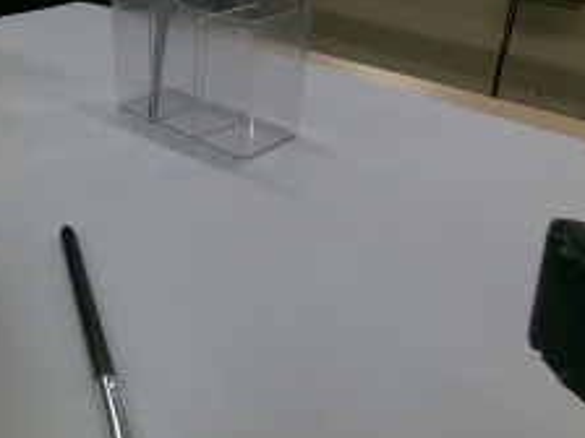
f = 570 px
**Is the separation between point (x=484, y=37) and the camera under 80 in?**
Yes

**Measured from the camera, is point (x=359, y=361) farther than point (x=583, y=308)?**
Yes

**Guess how far point (x=205, y=61) is from the lens. (Unit: inches)**
13.0

**Which is closer to where the photo was taken from, point (x=244, y=277) or point (x=539, y=123)?**
point (x=244, y=277)

**How long would a straight line from point (x=484, y=37) to point (x=523, y=275) be (inches)?**
54.3

**Checking: how far is point (x=523, y=275) from my camera right now (inches)?**
10.9

